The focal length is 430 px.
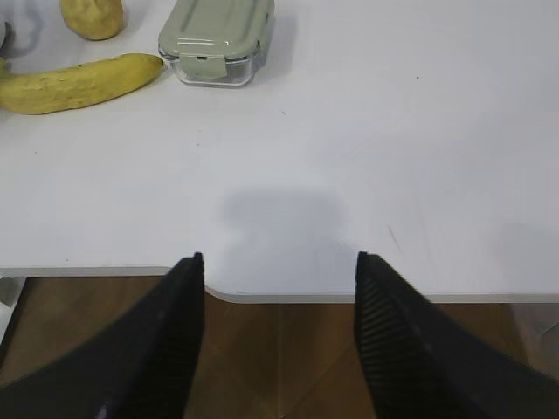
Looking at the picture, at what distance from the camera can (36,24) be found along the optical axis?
0.534 metres

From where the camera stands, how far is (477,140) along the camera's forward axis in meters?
0.405

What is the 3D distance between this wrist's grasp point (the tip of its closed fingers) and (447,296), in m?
0.240

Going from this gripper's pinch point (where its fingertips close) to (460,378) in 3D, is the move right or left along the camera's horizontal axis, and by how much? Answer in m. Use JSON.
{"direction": "right", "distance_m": 0.028}

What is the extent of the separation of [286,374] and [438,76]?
752mm

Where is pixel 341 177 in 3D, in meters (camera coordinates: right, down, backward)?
(0.054, -0.014, -0.385)

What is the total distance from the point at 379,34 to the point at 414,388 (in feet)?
1.618

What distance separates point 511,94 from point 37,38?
0.539m

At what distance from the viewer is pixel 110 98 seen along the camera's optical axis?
45.3 centimetres

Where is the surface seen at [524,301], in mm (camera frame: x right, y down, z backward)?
(182, 81, -324)

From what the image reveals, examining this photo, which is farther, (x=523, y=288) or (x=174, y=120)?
(x=174, y=120)

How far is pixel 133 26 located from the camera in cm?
52.8

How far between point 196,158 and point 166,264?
10.9 centimetres

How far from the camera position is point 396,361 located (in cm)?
8.7

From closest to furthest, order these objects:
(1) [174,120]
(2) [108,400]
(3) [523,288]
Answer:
(2) [108,400] → (3) [523,288] → (1) [174,120]

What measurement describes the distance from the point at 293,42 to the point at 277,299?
313 millimetres

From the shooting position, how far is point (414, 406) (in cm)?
7.6

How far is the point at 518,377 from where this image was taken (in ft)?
0.215

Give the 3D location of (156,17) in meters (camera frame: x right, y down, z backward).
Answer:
(-0.155, -0.220, -0.538)

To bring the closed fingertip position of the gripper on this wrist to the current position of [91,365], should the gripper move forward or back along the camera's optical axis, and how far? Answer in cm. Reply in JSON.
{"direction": "back", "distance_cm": 5.1}

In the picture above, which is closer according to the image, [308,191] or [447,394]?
[447,394]

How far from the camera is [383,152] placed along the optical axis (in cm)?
40.1

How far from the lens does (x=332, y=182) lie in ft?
1.254

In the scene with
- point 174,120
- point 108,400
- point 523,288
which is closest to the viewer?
point 108,400

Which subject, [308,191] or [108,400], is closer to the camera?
[108,400]

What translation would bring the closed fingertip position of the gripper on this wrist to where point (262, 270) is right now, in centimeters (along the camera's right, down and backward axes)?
(-1.4, 3.5, -21.4)

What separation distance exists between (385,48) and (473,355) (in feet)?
1.540
